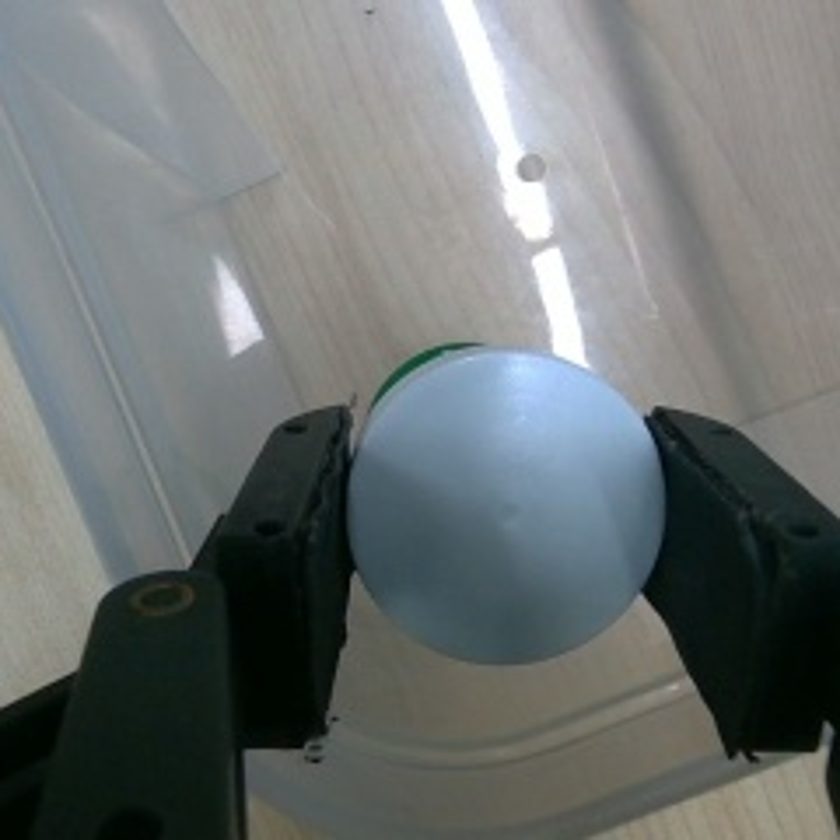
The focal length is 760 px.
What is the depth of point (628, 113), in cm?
16.6
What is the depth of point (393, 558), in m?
0.090
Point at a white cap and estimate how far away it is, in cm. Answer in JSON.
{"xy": [509, 488], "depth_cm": 8.8}
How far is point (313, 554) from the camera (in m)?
0.076
